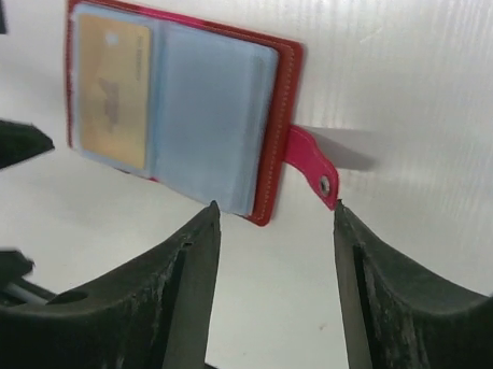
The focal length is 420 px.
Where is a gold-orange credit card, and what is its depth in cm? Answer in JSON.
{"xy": [114, 46], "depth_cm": 24.0}
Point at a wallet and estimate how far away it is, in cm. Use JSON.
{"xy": [181, 100], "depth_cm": 23.1}
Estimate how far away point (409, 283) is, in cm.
8.1
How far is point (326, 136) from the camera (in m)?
0.216
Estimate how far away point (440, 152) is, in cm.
19.6
